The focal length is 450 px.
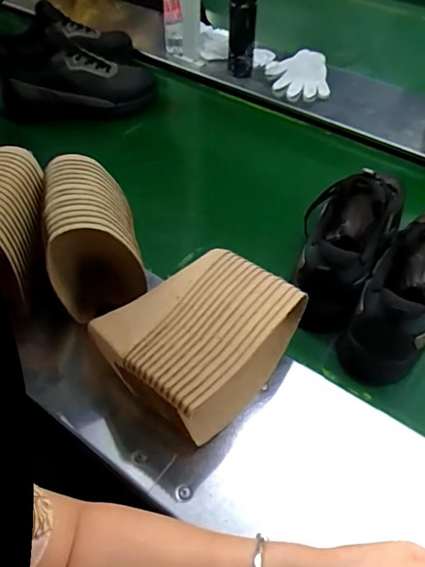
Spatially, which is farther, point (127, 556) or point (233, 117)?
point (233, 117)

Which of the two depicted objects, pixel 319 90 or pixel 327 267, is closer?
pixel 327 267

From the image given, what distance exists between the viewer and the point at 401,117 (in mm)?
1023

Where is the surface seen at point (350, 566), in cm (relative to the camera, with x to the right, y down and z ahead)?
(8.7, 17.9, 28.6)

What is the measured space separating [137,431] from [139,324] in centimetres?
15.6

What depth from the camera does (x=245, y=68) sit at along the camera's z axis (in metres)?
1.06

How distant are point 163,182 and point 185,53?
0.33m

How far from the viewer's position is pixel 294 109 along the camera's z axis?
101.4 centimetres

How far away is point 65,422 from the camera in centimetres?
50.8

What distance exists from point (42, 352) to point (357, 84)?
0.92m

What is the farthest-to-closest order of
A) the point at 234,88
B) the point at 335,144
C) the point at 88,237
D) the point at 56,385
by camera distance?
1. the point at 234,88
2. the point at 335,144
3. the point at 56,385
4. the point at 88,237

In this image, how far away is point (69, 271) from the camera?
0.56m

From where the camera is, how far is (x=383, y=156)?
0.93 meters

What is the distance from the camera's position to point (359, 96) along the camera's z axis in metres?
1.04

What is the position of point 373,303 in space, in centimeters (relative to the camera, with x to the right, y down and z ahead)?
(19.3, 2.4, 54.5)

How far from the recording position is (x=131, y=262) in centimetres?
52.9

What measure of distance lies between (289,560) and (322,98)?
0.96 meters

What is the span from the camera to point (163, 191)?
1.02m

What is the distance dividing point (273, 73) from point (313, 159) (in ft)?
0.92

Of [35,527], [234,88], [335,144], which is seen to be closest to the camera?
[35,527]

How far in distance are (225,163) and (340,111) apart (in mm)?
297

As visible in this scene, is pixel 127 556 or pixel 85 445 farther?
pixel 85 445

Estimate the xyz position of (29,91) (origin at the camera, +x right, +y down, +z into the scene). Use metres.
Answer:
(-0.354, -0.372, 0.877)
